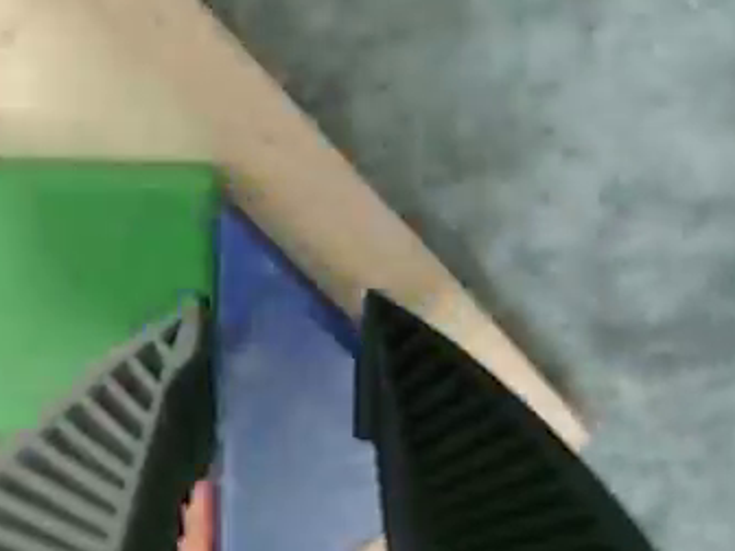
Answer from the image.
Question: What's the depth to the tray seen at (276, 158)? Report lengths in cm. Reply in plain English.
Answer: Depth: 12.1 cm.

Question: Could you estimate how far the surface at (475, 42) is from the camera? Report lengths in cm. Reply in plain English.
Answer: Close to 12.0 cm.

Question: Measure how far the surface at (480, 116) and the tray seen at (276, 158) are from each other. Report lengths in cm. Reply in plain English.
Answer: I'd say 2.6 cm.

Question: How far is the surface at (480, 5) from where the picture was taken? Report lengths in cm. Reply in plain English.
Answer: Estimated at 11.8 cm.

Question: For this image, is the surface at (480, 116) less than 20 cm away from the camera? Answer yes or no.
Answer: yes

